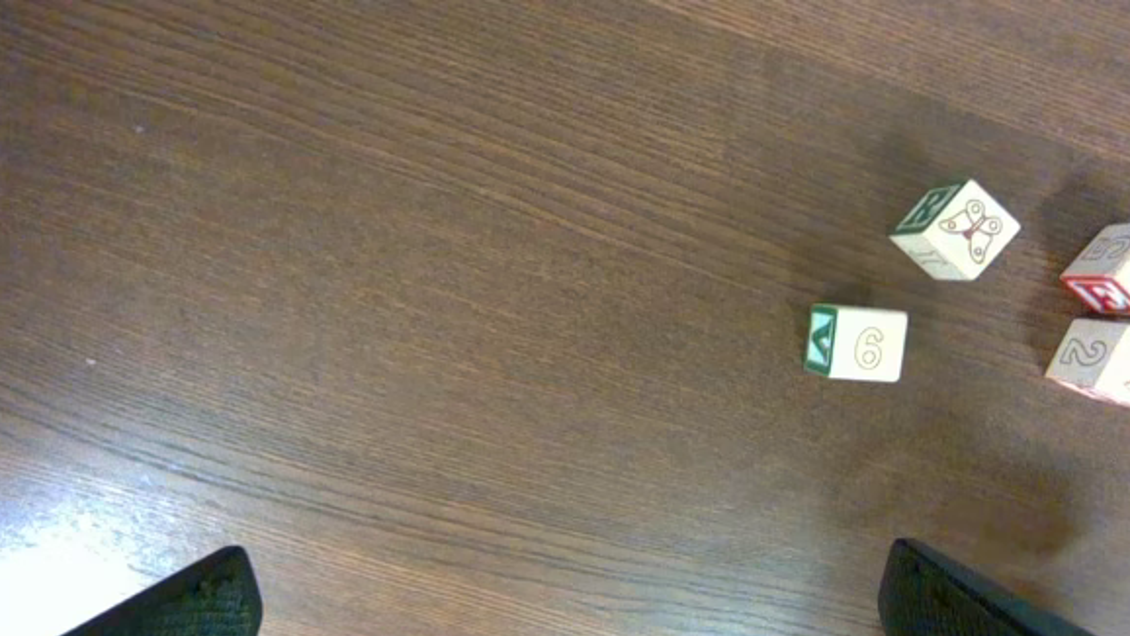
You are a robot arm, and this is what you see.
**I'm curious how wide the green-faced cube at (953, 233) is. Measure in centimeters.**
Around 4.0 centimeters, I'd say.

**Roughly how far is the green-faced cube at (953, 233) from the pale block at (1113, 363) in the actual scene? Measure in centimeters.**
Best guess: 9.4 centimeters.

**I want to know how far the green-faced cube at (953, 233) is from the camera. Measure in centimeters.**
26.1 centimeters, roughly.

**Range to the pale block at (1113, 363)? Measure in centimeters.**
27.2 centimeters.

